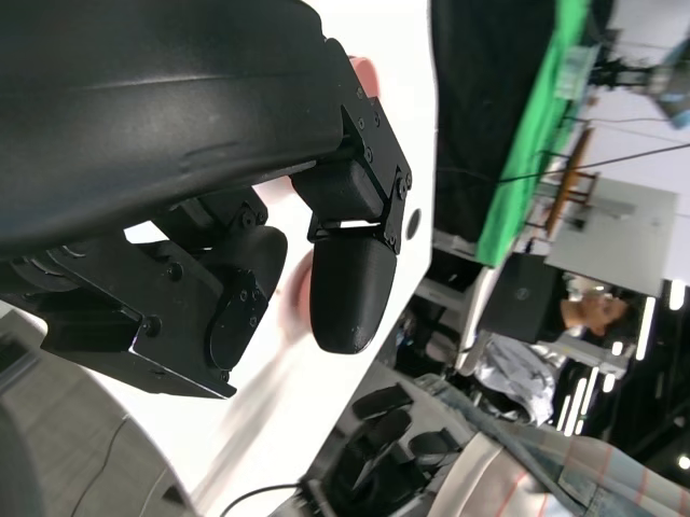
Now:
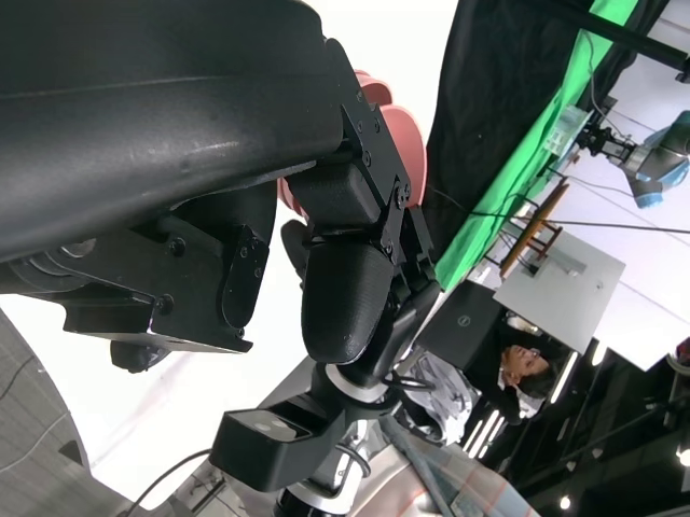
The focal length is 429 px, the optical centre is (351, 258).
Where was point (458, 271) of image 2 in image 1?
[503, 244]
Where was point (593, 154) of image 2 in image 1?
[611, 89]
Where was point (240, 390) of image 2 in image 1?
[315, 408]
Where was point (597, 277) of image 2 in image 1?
[651, 214]
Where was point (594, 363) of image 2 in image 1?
[673, 307]
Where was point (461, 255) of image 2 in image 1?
[501, 227]
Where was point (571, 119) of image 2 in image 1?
[578, 59]
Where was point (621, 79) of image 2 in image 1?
[620, 5]
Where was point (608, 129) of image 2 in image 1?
[619, 60]
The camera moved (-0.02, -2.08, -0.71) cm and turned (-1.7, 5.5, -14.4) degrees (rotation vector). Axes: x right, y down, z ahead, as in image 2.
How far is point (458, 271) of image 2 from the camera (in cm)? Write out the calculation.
Match in image 1: (503, 244)
Lens distortion: small
With the camera's turn undone = (503, 244) rotated by (1.7, -5.5, 14.4) degrees = (459, 264)
Shift in y = 264 - 271 = -7 px, too small to triangulate
Depth by eye: about 124.6 cm
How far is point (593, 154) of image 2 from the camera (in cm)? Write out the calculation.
Match in image 1: (611, 89)
Lens distortion: small
With the camera's turn undone = (611, 89) rotated by (1.7, -5.5, 14.4) degrees = (593, 146)
Shift in y = 146 - 154 = -8 px, too small to triangulate
Depth by eye: about 121.2 cm
